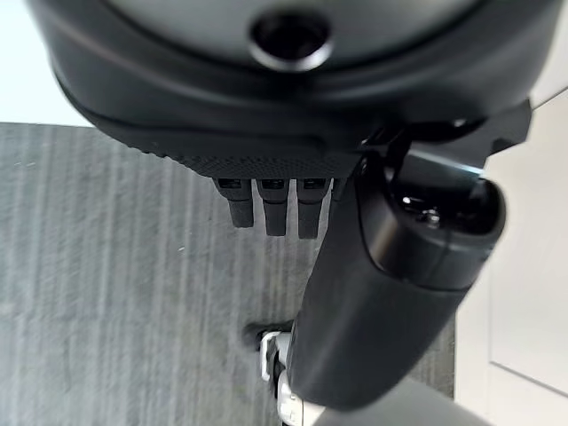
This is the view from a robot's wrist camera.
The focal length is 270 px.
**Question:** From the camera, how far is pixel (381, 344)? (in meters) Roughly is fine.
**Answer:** About 0.07 meters.

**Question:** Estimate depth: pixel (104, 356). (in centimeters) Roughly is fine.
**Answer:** About 52 centimeters.

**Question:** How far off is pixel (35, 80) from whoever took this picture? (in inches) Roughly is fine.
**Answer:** About 16 inches.

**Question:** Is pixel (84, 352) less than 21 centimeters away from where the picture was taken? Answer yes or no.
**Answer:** No.

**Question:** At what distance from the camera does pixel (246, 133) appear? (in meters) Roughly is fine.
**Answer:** About 0.06 meters.

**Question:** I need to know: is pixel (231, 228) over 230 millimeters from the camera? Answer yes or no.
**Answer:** Yes.

